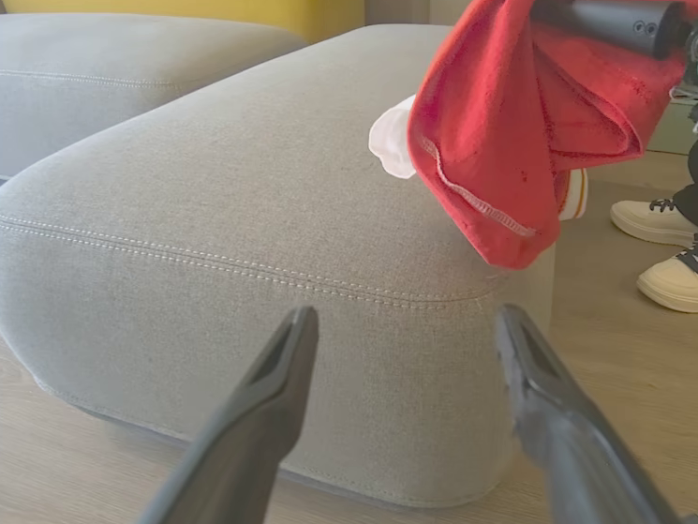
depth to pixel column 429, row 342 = 0.330 m
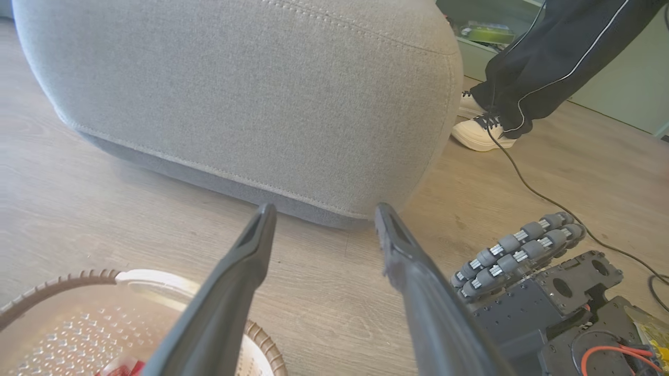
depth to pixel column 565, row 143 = 1.084 m
